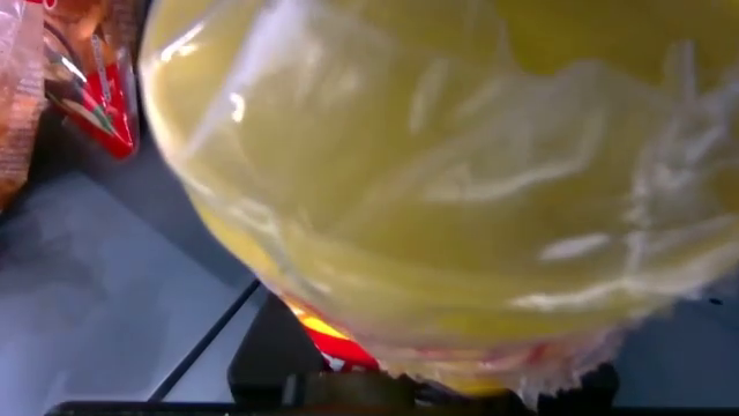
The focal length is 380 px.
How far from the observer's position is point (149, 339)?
0.225 m

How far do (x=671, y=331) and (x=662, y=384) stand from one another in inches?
1.28

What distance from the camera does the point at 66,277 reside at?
247 mm

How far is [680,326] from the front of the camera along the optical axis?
0.221 metres

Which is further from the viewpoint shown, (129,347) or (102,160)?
(102,160)

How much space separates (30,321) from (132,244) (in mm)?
69

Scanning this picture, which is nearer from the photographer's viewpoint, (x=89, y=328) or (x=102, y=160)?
(x=89, y=328)

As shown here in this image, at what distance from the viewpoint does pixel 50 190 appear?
0.282m

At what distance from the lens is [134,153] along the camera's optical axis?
296mm

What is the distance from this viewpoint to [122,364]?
0.715ft

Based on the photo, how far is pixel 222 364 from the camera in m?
0.216

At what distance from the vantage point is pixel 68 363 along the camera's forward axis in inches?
8.63

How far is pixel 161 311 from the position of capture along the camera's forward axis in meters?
0.234

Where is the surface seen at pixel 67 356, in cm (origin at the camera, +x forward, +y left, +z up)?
(22.1, 17.5, -8.5)

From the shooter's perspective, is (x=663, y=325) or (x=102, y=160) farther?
(x=102, y=160)

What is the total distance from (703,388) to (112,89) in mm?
411

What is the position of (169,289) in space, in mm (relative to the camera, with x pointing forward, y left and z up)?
(241, 126, -51)

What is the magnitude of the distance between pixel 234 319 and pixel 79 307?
100 mm

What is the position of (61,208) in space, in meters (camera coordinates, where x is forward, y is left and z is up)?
(0.274, 0.222, 0.001)

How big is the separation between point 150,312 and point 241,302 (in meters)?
0.056

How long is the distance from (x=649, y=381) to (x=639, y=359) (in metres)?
0.011
